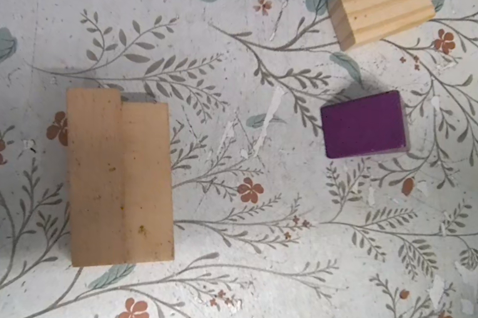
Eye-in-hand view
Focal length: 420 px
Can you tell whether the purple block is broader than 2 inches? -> No.
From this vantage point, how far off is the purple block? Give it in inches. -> 9.3
